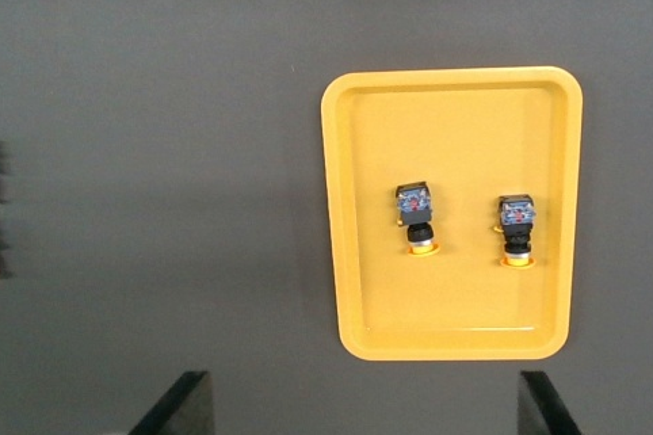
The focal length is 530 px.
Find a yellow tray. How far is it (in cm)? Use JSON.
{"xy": [481, 134], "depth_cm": 56.8}
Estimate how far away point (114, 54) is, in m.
0.570
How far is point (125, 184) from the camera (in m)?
0.613
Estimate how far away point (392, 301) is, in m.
0.633
